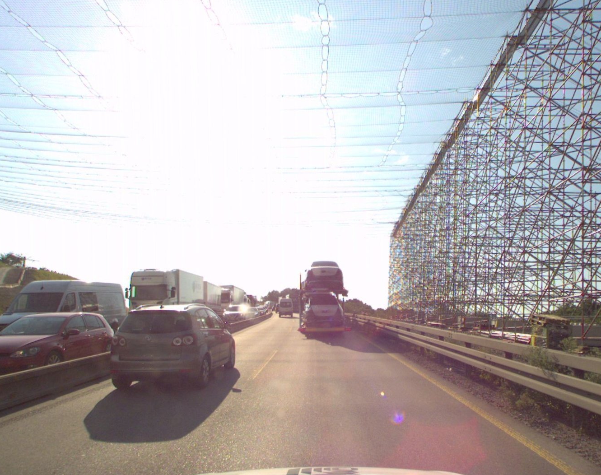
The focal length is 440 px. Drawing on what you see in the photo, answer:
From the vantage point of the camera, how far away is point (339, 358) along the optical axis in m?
12.3

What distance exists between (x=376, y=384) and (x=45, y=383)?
5.93 metres

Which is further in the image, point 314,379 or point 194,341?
point 314,379

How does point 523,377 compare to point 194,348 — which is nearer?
point 523,377

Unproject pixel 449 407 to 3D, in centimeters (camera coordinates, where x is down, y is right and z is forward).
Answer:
(245, 221, 609)

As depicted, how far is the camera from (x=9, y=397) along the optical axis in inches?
256

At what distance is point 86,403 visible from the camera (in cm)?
685

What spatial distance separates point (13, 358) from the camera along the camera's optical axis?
8.88m

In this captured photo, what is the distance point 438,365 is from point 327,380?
3.40 m

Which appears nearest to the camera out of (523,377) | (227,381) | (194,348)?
(523,377)

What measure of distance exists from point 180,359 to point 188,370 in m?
0.30

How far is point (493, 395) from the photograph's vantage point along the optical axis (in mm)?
6935

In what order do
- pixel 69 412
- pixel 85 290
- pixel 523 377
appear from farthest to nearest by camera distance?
pixel 85 290
pixel 69 412
pixel 523 377

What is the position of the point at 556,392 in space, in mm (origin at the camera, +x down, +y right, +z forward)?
(1841, 3115, 4997)

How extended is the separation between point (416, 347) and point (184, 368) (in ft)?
31.5

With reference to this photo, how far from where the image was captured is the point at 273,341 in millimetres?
18586

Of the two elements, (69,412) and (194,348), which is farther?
(194,348)

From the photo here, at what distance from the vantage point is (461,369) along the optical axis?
984 centimetres

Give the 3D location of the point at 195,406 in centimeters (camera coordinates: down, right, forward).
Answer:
(256, -161, 653)

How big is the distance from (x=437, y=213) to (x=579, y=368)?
1502 inches

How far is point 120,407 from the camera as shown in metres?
6.47

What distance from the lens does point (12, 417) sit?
6.01 m

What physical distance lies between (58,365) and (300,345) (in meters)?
9.04
